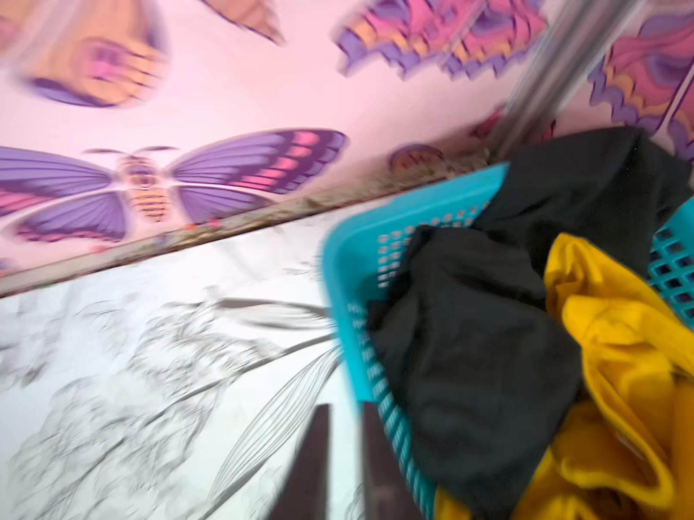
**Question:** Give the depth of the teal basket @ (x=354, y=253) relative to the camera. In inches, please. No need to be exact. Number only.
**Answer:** 8

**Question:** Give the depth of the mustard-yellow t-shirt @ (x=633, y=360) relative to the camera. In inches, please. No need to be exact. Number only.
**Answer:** 8

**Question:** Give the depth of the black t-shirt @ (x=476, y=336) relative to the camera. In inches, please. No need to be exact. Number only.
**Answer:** 7

